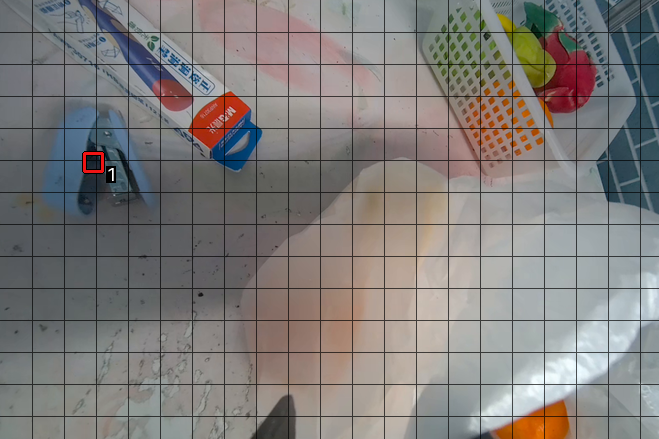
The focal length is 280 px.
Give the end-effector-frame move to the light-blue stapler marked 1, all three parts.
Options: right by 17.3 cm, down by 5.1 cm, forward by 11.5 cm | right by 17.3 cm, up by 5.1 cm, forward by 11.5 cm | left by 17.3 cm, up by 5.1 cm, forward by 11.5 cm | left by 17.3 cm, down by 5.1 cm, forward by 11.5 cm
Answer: left by 17.3 cm, up by 5.1 cm, forward by 11.5 cm
